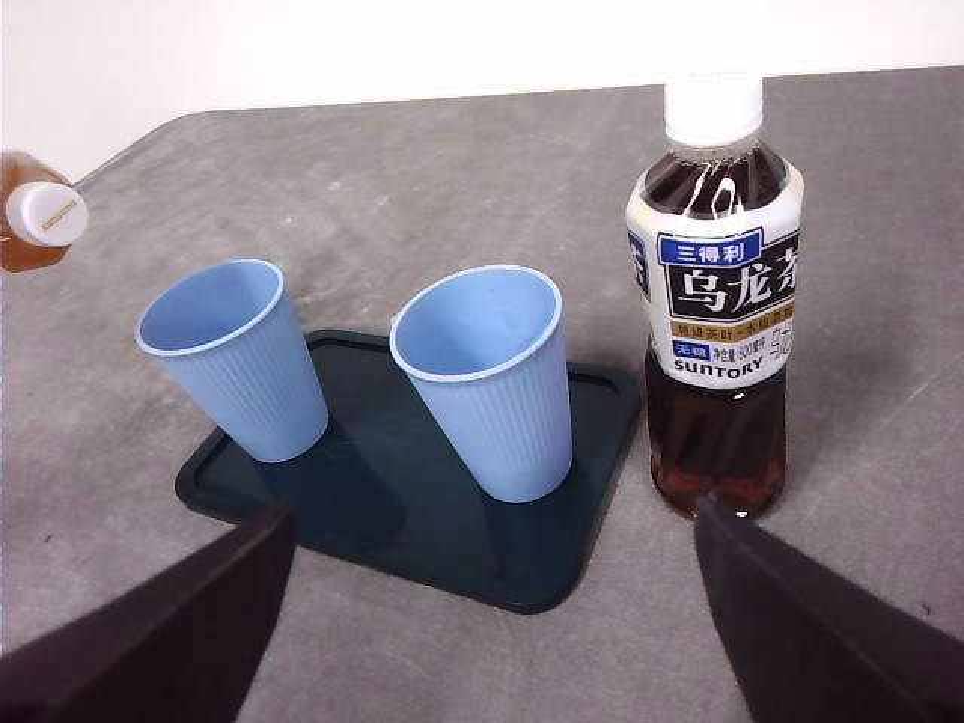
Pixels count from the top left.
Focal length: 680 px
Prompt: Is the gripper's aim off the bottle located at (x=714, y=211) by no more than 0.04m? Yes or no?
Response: no

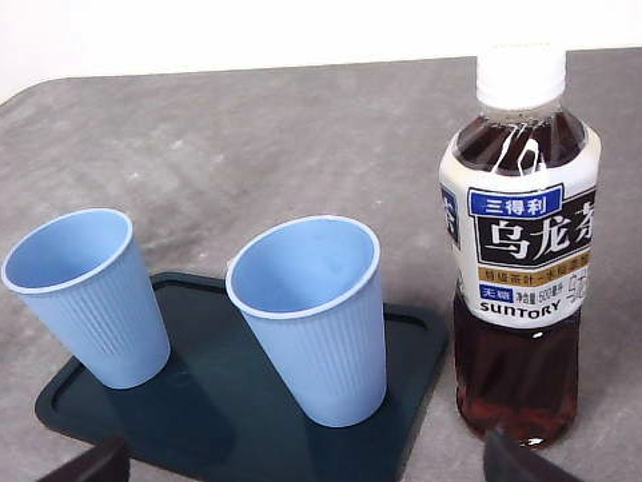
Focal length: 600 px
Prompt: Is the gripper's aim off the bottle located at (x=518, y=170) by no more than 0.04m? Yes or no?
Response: no

